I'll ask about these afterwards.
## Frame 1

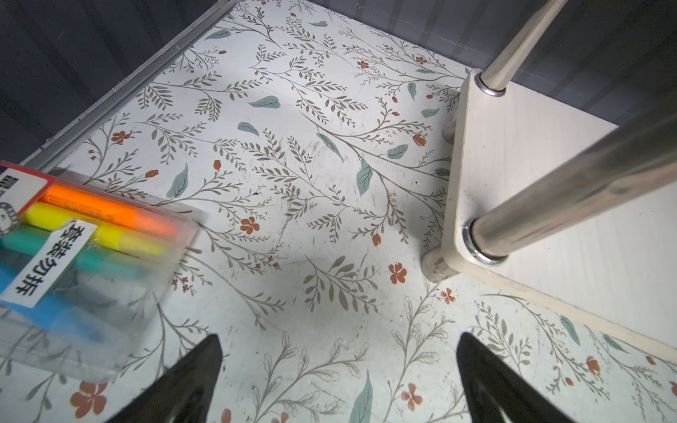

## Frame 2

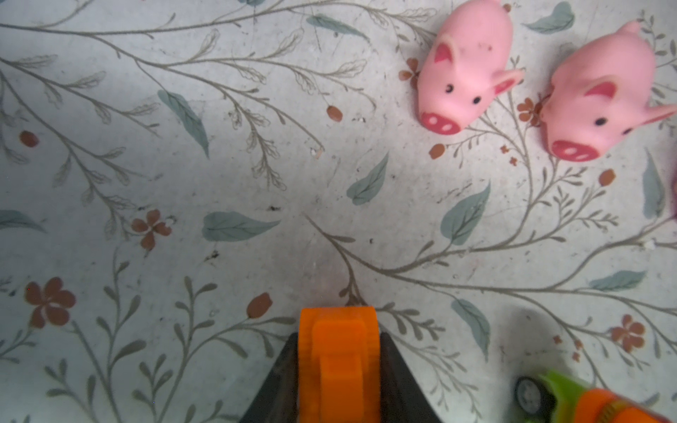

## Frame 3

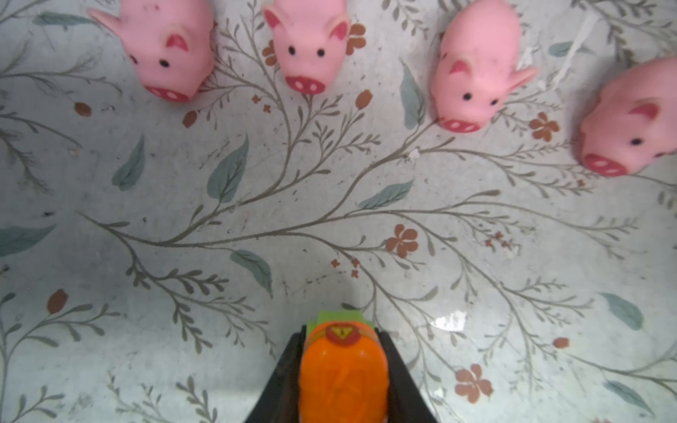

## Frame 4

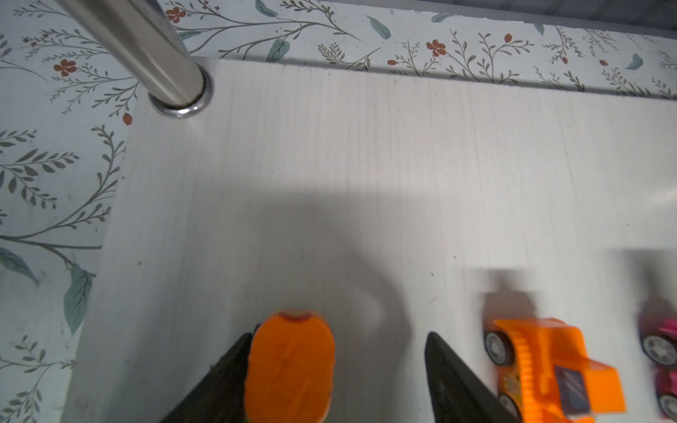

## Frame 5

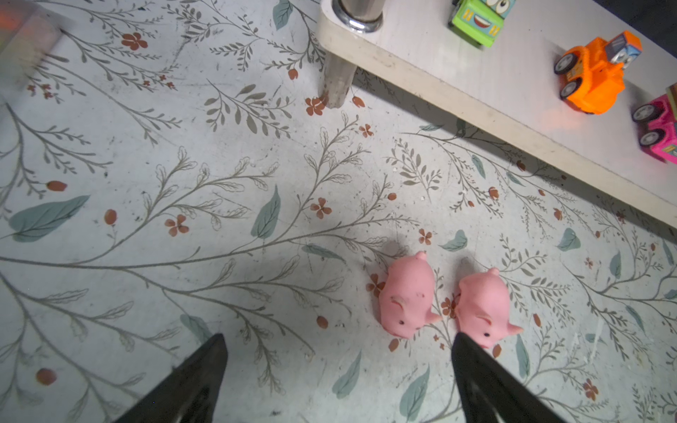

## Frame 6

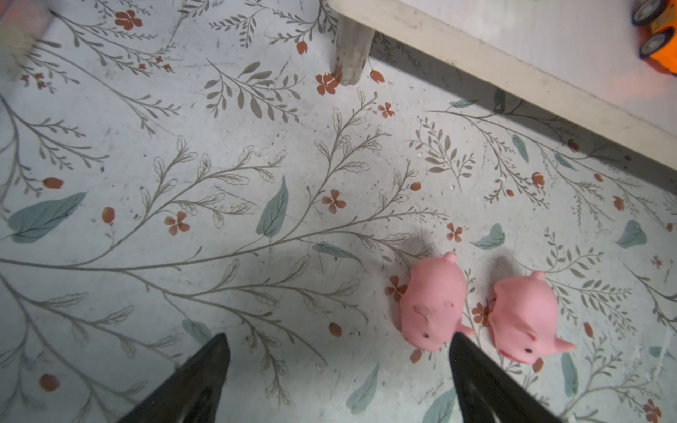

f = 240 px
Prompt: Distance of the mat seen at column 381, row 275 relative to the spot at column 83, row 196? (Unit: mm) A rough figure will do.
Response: 165 mm

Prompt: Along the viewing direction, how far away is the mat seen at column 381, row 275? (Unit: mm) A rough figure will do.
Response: 144 mm

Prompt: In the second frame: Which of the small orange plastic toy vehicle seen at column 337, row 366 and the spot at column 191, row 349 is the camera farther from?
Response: the spot at column 191, row 349

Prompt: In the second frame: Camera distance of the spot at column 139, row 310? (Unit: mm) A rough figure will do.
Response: 96 mm

